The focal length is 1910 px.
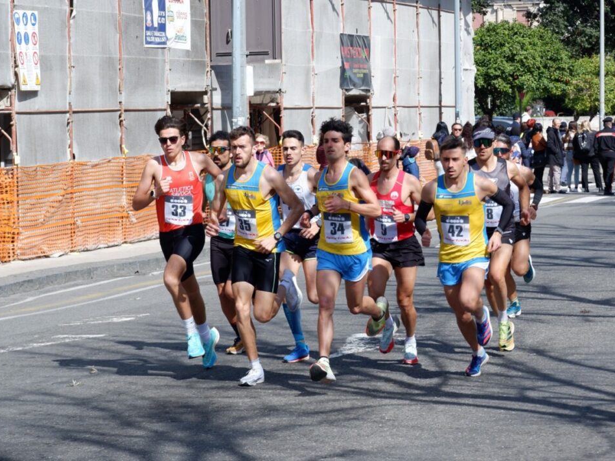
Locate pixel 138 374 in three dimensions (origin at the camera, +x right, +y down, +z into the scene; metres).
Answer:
(-1.31, 1.12, 14.76)

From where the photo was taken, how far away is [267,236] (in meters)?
14.2

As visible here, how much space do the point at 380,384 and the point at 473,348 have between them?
0.79 metres

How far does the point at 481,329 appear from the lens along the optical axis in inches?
557

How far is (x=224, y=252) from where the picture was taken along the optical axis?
1540 cm

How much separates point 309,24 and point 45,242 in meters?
20.0

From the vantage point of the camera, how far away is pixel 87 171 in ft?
106

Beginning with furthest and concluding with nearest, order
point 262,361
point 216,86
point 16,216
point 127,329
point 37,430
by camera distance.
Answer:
point 216,86, point 16,216, point 127,329, point 262,361, point 37,430

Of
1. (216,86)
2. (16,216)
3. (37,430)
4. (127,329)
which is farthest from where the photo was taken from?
(216,86)

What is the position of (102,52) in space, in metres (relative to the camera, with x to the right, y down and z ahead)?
(-3.89, -3.39, 36.22)

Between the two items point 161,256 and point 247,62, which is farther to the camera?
point 247,62

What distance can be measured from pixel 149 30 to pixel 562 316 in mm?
21190

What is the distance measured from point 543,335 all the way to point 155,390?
435 cm

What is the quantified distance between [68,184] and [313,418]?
19972 millimetres

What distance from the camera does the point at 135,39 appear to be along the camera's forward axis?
37.8 meters

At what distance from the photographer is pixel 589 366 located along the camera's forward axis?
1437cm

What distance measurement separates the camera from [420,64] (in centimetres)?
5936

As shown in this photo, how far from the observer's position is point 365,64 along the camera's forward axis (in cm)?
5317

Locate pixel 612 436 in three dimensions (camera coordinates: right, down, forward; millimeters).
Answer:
(1757, 1184, 10992)

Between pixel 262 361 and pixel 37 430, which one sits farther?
pixel 262 361

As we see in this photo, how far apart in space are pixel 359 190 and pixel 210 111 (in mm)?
28349

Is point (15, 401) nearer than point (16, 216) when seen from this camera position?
Yes

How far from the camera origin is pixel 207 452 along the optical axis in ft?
35.3
